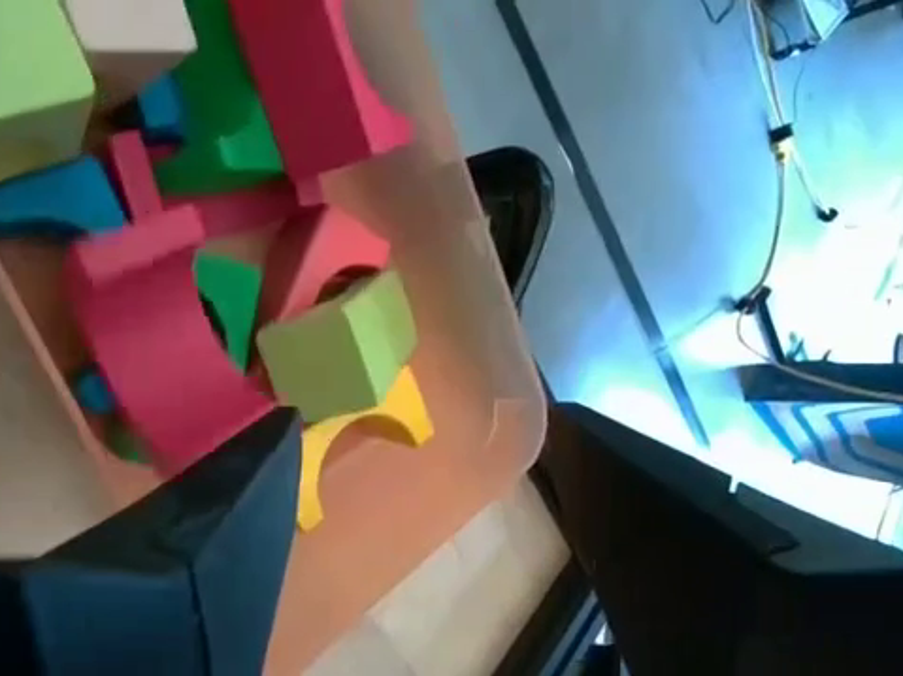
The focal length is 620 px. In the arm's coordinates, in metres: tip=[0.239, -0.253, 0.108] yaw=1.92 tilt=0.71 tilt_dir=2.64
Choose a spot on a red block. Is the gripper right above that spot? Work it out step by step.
Red block: pixel (323, 247)
Going straight down, the gripper lands at: (204, 413)
Error right in the picture ~ 0.025 m
Error up in the picture ~ 0.052 m
Picture right, in the arm's axes = (cos(yaw), sin(yaw)) = (cos(1.92), sin(1.92)) = (-0.342, 0.940)
Picture up, in the arm's axes = (-sin(yaw), cos(yaw)) = (-0.940, -0.342)
Move = error right * picture right + error up * picture up = 0.025 * (-0.342, 0.940) + 0.052 * (-0.940, -0.342) = (-0.057, 0.006) m
New position = tip + move = (0.239, -0.253) + (-0.057, 0.006) = (0.182, -0.247) m
Distance to move = sqrt((-0.057)**2 + 0.006**2) = 0.057 m
Lined up (within 0.02 m)? 0.057 >= 0.02, so no
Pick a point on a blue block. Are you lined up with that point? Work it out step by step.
Blue block: pixel (55, 200)
Going straight down, the gripper lands at: (204, 413)
Error right in the picture ~ -0.053 m
Error up in the picture ~ 0.051 m
Picture right, in the arm's axes = (cos(yaw), sin(yaw)) = (cos(1.92), sin(1.92)) = (-0.342, 0.940)
Picture up, in the arm's axes = (-sin(yaw), cos(yaw)) = (-0.940, -0.342)
Move = error right * picture right + error up * picture up = -0.053 * (-0.342, 0.940) + 0.051 * (-0.940, -0.342) = (-0.030, -0.067) m
New position = tip + move = (0.239, -0.253) + (-0.030, -0.067) = (0.209, -0.320) m
Distance to move = sqrt((-0.030)**2 + (-0.067)**2) = 0.073 m
Lined up (within 0.02 m)? 0.073 >= 0.02, so no
